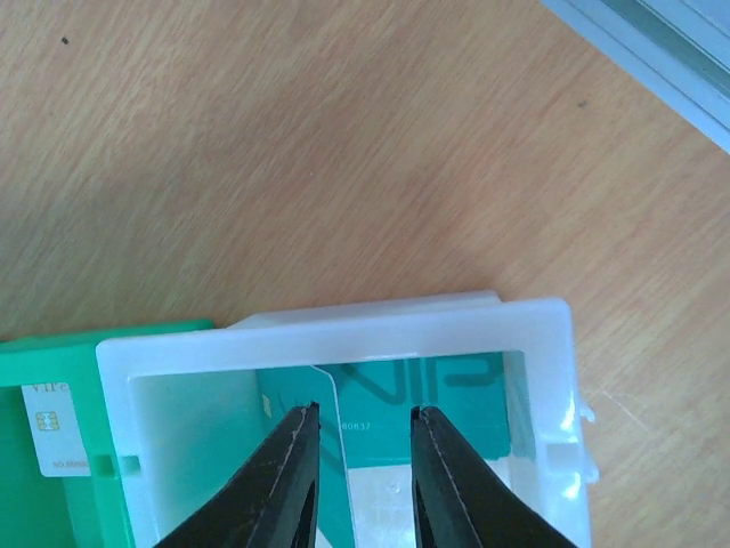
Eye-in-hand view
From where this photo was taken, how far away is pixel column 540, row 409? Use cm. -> 9.8cm
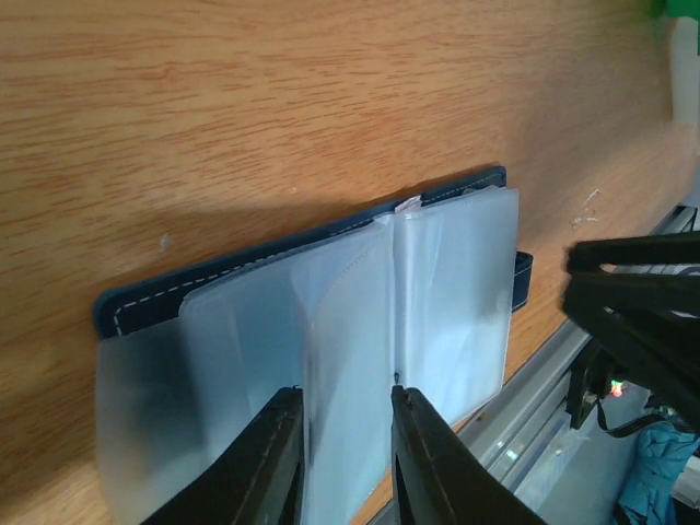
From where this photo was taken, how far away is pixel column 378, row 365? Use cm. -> 14.0cm
